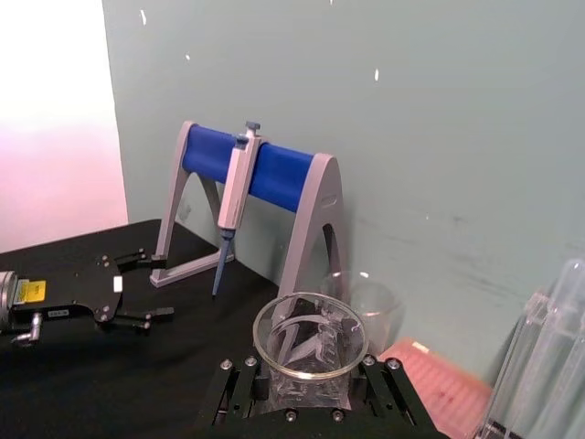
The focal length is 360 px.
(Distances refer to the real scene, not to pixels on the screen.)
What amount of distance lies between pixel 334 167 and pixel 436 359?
0.255 meters

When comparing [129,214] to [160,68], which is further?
[129,214]

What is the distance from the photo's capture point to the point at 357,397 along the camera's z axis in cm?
14.9

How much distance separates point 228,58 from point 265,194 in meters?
0.295

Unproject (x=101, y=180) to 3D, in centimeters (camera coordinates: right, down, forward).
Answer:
(-54.9, -11.4, 103.9)

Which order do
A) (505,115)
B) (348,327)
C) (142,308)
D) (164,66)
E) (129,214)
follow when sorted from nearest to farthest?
(348,327)
(505,115)
(142,308)
(164,66)
(129,214)

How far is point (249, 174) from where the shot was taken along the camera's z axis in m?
0.452

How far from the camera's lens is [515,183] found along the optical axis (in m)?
0.343

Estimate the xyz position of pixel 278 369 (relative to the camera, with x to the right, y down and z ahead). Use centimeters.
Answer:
(-0.5, 6.0, 14.4)

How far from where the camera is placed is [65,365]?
1.447ft

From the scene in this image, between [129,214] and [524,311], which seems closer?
[524,311]

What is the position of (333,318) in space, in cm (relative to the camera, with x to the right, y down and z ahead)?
(2.0, 4.7, 17.1)

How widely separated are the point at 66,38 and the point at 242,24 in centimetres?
57.8

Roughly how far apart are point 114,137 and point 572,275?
1.072m

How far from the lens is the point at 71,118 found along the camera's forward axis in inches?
36.87

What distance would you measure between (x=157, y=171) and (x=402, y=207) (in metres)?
0.669

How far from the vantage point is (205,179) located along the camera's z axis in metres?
0.623

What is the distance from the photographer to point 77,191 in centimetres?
100.6

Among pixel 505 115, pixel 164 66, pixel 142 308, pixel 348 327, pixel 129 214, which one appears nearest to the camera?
pixel 348 327

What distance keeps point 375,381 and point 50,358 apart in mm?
467

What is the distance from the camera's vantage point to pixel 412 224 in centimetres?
43.3

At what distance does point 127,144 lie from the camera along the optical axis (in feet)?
3.284

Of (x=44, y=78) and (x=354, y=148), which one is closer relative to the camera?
(x=354, y=148)
